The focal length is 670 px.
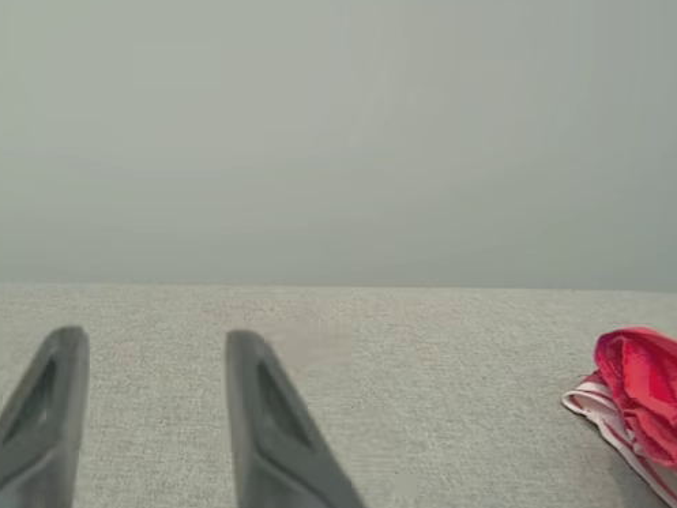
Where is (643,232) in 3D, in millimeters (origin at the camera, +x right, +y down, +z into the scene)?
(289, -20, 772)

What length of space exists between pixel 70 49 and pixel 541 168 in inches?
18.54

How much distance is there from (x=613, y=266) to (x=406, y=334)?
41.3cm

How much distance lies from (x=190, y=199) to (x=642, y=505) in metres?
0.499

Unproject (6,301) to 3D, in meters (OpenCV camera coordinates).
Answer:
(-0.229, 0.033, 0.431)

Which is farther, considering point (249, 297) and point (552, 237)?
point (552, 237)

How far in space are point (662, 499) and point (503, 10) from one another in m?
0.462

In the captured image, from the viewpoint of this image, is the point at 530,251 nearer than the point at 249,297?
No

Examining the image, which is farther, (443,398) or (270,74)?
(270,74)

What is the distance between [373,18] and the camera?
651 millimetres

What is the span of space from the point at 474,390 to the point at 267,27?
40.3cm

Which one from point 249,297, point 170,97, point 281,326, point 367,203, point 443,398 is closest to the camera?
point 443,398

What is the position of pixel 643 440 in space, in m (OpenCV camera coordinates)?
(0.117, 0.075, 0.306)

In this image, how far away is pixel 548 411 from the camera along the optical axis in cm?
37.6

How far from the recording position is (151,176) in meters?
0.688

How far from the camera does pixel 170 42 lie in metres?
0.635

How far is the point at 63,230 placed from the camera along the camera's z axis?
27.66 inches

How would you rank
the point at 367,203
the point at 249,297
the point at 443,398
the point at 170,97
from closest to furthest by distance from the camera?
the point at 443,398 < the point at 249,297 < the point at 170,97 < the point at 367,203

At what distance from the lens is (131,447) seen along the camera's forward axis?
0.995 feet

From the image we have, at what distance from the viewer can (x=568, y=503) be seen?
1.033 ft

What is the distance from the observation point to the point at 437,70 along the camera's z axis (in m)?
0.678

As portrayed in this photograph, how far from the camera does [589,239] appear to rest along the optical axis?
76.7 centimetres

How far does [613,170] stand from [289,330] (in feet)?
1.433
